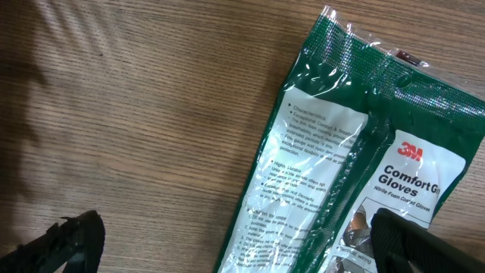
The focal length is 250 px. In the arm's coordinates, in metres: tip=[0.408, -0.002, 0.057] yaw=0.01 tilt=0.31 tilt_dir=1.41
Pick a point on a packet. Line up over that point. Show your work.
Packet: at (406, 173)
Going straight down, the gripper lands at: (236, 172)
Offset right in the image ≈ 0.107 m
Offset up in the image ≈ 0.003 m
Image right, in the arm's axes = (cos(yaw), sin(yaw)) = (cos(0.01), sin(0.01)) = (1.000, 0.010)
Image up, in the arm's axes = (-sin(yaw), cos(yaw)) = (-0.010, 1.000)
Move = offset right × image right + offset up × image up = 0.107 × (1.000, 0.010) + 0.003 × (-0.010, 1.000) = (0.107, 0.004) m
Target = tip + move = (0.408, -0.002) + (0.107, 0.004) = (0.515, 0.002) m
Length of the move = √(0.107² + 0.004²) = 0.107 m
Lined up before moving (within 0.02 m)? 0.107 ≥ 0.02, so no
